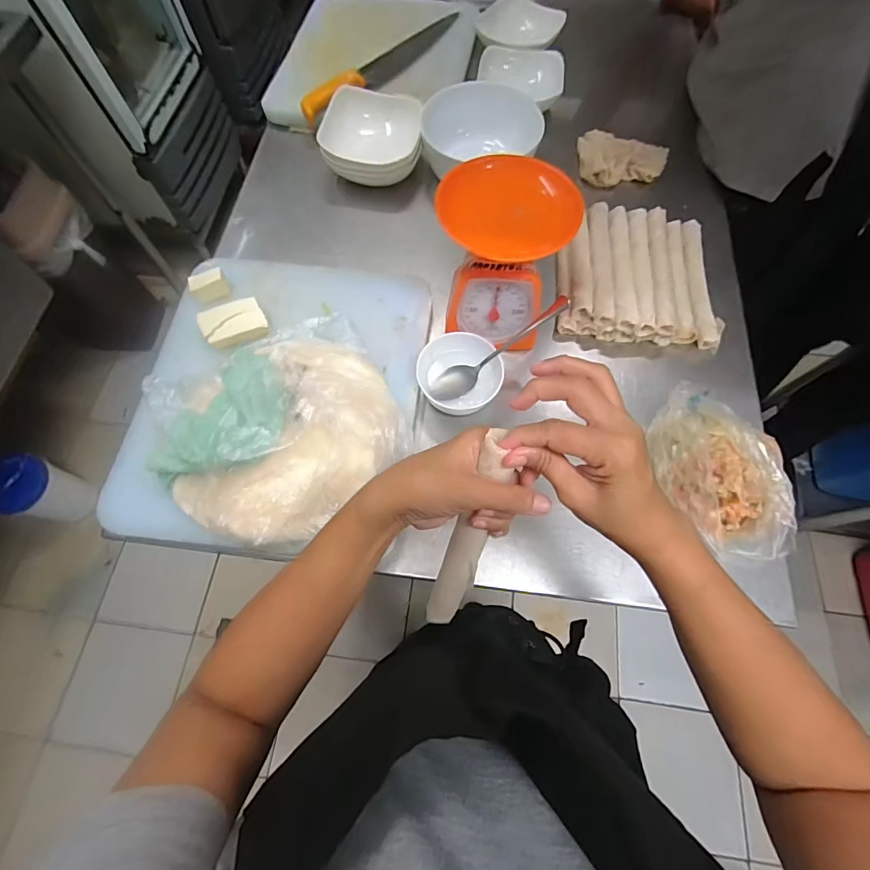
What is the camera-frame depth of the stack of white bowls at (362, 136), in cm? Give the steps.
Edge pixels: (315, 136), (421, 136)
Physical size across the view ~ 16.6 cm
Size in pixels = 421 - 315 = 106 px
Focal length ~ 420 px
Depth = focal length * physical size / size in pixels = 420 * 16.6 / 106 = 65.8 cm
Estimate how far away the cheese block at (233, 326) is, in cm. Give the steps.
Edge pixels: (201, 334), (264, 313)
Physical size across the view ~ 8.5 cm
Size in pixels = sqrt((264 - 201)**2 + (334 - 313)**2) = 66 px
Depth = focal length * physical size / size in pixels = 420 * 8.5 / 66 = 54.1 cm
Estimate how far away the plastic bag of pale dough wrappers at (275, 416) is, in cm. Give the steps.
Edge pixels: (159, 480), (392, 394)
Physical size across the view ~ 28.0 cm
Size in pixels = sqrt((392 - 159)**2 + (480 - 394)**2) = 248 px
Depth = focal length * physical size / size in pixels = 420 * 28.0 / 248 = 47.4 cm
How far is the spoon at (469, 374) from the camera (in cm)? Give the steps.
Edge pixels: (431, 392), (569, 304)
Physical size across the view ~ 20.2 cm
Size in pixels = sqrt((569 - 431)**2 + (392 - 304)**2) = 164 px
Depth = focal length * physical size / size in pixels = 420 * 20.2 / 164 = 51.7 cm
